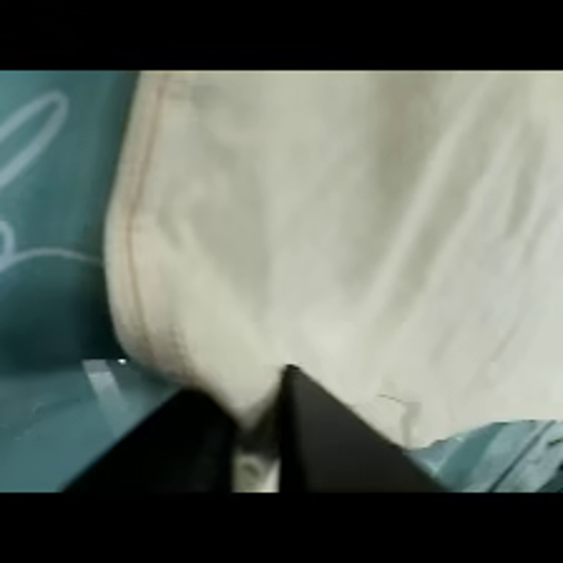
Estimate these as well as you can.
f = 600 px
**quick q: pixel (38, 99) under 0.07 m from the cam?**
no

